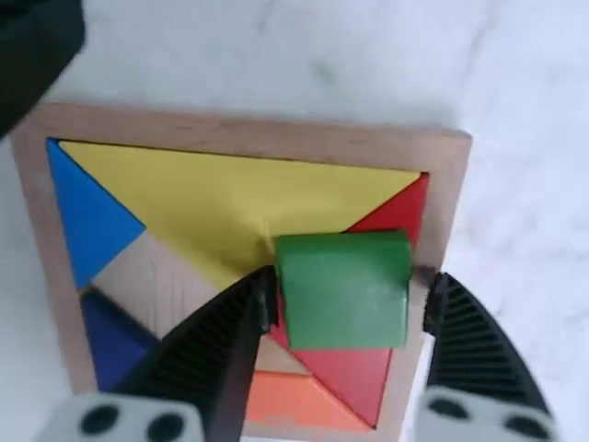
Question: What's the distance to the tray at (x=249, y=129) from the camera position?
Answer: 10.8cm

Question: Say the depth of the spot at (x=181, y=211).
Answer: 12.0cm

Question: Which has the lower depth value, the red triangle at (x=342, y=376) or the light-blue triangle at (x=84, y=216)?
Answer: the light-blue triangle

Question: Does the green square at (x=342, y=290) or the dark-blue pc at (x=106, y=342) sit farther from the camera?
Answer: the dark-blue pc

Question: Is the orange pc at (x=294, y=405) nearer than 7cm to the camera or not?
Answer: no

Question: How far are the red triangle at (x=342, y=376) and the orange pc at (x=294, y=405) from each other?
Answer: 2.2cm

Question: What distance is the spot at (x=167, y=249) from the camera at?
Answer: 12.7cm

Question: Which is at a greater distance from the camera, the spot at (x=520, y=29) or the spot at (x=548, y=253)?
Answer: the spot at (x=548, y=253)

